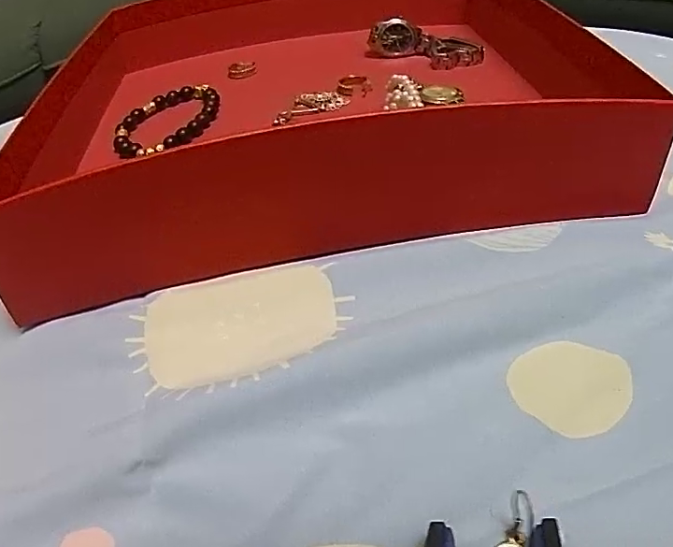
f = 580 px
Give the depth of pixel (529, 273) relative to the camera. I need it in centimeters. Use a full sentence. In camera coordinates, pixel (529, 273) has a depth of 17.6 centimeters.
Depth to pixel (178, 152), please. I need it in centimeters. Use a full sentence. Pixel (178, 152) appears at a camera distance of 15.9 centimeters.
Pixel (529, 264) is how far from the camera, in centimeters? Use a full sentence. The camera's distance to pixel (529, 264) comes out to 17.9 centimeters.
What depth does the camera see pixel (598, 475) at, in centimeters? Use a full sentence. Pixel (598, 475) lies at roughly 12.3 centimeters from the camera.
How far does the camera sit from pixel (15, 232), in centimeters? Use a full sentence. The depth of pixel (15, 232) is 16.3 centimeters.
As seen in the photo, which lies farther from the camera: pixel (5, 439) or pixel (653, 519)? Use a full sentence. Of pixel (5, 439) and pixel (653, 519), the one farther from the camera is pixel (5, 439).
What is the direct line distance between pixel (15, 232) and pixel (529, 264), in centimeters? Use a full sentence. The actual distance between pixel (15, 232) and pixel (529, 264) is close to 16.5 centimeters.
